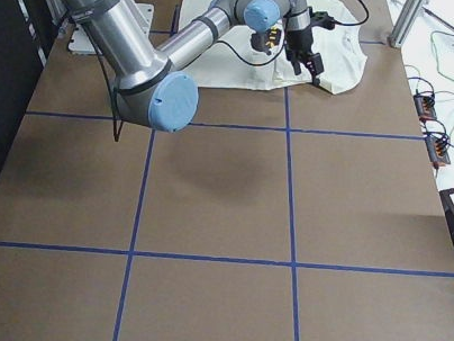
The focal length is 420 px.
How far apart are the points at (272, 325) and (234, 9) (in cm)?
75.6
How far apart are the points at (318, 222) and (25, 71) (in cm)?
101.9
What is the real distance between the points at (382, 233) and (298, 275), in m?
0.25
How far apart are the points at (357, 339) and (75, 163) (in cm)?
83.2
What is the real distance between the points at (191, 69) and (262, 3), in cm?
44.8
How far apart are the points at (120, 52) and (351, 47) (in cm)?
97.8
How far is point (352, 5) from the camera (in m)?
1.57
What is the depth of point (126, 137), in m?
1.22
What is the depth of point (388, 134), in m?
1.23
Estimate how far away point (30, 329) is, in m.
0.92
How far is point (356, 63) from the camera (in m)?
1.39
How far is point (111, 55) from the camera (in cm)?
72.2
